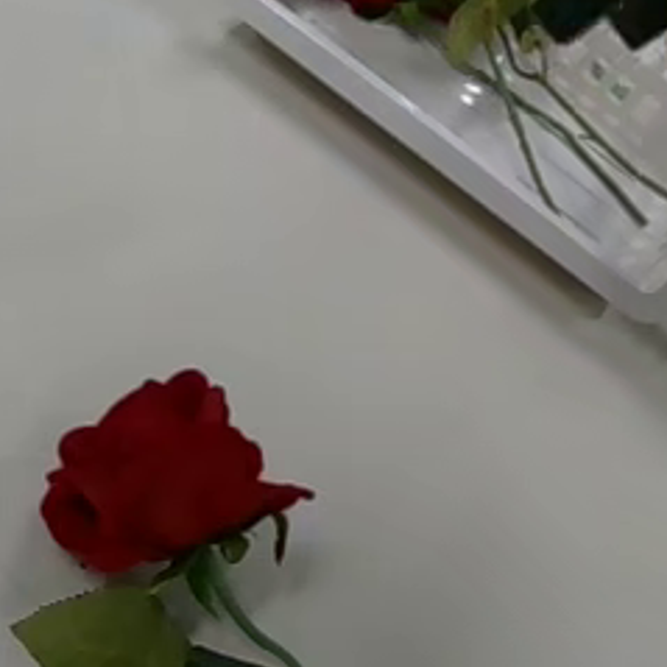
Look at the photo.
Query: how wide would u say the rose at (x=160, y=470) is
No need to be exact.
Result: About 8cm.
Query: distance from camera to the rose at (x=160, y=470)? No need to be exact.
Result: Roughly 39cm from the viewpoint.
